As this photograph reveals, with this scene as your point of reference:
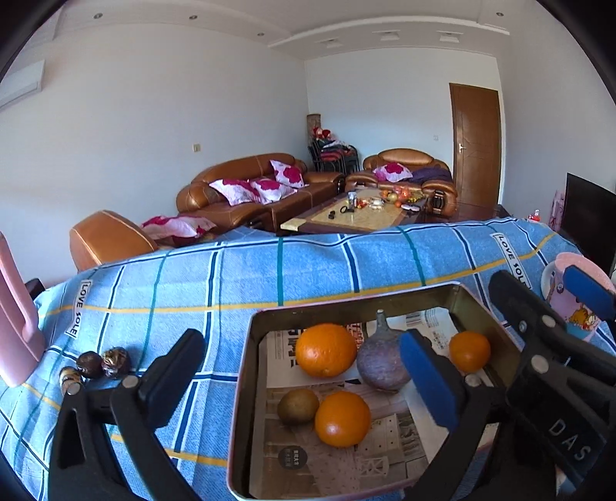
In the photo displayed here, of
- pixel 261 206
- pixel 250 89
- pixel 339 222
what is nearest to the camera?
pixel 339 222

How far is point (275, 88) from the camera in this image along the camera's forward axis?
9.790 ft

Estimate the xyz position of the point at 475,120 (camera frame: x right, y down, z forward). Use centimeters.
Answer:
(281.9, -232.1, 249.0)

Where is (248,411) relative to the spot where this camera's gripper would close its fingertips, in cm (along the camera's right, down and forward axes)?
(-3.5, 6.5, 0.4)

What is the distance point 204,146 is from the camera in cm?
231.5

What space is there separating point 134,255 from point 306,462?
98.9 cm

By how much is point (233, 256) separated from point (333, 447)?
8.63 inches

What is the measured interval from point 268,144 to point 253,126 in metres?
0.390

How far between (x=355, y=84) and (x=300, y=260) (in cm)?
440.1

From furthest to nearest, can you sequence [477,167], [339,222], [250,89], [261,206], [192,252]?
1. [477,167]
2. [250,89]
3. [261,206]
4. [339,222]
5. [192,252]

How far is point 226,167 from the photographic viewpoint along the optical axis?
94.75 inches

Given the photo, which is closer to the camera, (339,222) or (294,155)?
(339,222)

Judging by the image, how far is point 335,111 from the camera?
359.1 centimetres

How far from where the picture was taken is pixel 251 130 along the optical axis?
2.836 metres

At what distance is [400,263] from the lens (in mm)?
249

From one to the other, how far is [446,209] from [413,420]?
307.1cm

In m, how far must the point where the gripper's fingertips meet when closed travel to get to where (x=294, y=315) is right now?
0.070

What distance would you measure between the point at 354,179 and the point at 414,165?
1004 mm

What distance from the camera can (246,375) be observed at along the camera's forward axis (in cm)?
14.0

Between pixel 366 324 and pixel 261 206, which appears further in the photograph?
pixel 261 206

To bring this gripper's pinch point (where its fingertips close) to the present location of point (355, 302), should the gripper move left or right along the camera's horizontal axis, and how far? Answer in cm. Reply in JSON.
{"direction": "right", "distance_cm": 4.7}

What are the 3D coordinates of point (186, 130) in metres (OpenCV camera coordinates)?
(-1.250, -1.455, 2.053)

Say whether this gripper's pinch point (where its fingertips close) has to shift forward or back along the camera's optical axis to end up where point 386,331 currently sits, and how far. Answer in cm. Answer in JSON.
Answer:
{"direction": "forward", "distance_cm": 2.7}

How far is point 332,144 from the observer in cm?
343.7

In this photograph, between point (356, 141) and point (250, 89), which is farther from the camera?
point (356, 141)

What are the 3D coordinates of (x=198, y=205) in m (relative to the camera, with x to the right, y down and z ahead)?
(-0.988, -0.551, 2.064)

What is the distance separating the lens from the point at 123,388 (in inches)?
2.16
